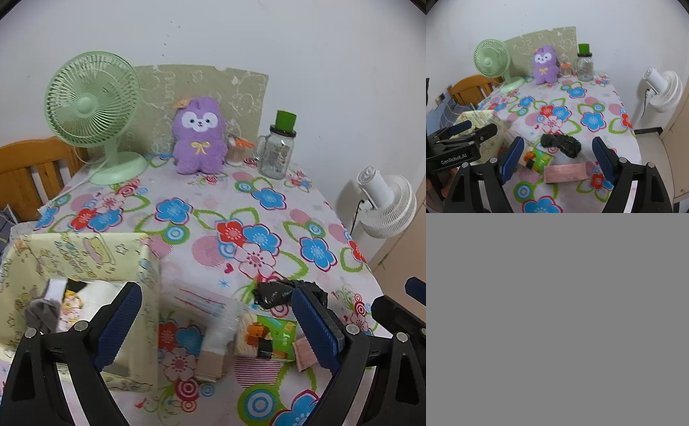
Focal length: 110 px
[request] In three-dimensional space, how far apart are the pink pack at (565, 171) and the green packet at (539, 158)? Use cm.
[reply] approx. 6.7 centimetres
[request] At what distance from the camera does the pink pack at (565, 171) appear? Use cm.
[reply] approx. 19.9 centimetres
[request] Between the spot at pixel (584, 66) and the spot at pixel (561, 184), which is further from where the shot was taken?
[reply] the spot at pixel (584, 66)
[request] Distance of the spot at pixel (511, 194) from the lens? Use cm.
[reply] approx. 17.3 centimetres
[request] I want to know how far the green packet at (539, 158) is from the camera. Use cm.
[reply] approx. 22.5 centimetres
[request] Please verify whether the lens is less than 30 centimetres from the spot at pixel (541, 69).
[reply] no
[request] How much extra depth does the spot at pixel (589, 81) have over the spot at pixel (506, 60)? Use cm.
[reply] approx. 7.2 centimetres
